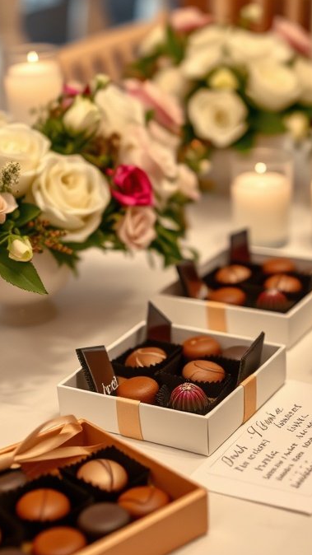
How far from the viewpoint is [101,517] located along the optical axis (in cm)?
81

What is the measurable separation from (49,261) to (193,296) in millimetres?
188

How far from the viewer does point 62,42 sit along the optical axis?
17.3 ft

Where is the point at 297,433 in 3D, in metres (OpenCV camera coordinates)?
(0.14, 0.16, 1.01)

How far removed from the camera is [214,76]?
5.41ft

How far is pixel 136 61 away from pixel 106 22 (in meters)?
3.26

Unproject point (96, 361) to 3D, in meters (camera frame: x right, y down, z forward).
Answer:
(-0.06, 0.09, 1.03)

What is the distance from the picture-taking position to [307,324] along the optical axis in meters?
1.24

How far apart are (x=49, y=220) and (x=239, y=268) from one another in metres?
0.30

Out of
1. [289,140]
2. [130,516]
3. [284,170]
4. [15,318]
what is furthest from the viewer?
[289,140]

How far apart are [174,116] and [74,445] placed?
2.26 ft

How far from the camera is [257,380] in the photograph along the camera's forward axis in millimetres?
1036

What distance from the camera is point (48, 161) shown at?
3.82 ft

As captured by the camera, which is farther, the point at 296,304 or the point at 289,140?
the point at 289,140

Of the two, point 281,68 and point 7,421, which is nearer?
point 7,421

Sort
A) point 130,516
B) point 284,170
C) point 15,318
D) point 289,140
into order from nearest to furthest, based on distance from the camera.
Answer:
point 130,516, point 15,318, point 284,170, point 289,140

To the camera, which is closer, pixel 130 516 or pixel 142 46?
pixel 130 516

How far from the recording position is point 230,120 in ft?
5.40

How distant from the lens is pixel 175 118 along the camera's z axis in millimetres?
1495

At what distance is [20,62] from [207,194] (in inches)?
19.1

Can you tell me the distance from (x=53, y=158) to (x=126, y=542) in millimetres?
524

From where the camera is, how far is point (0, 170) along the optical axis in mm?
1134

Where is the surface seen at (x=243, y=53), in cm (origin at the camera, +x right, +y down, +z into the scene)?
(15, -38, 167)
